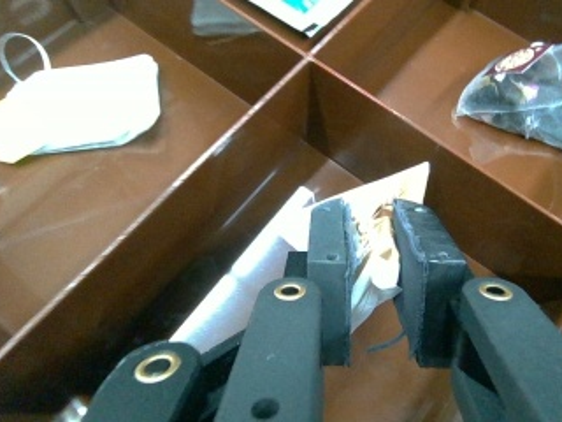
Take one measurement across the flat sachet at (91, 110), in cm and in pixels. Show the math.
True size ≈ 6.1 cm
Opposite edges: (5, 97), (155, 121)
Size in the image = √((155 − 5)² + (121 − 97)²) = 152 px
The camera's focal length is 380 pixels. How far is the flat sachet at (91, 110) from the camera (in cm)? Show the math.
Distance from the camera = focal length × true size ÷ size in the image = 380 × 6.1 ÷ 152 = 15.2 cm
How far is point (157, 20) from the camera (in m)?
0.163
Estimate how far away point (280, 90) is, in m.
0.118
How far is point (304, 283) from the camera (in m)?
0.071
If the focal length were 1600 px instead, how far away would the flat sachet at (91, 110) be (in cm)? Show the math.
Distance from the camera = focal length × true size ÷ size in the image = 1600 × 6.1 ÷ 152 = 64.2 cm
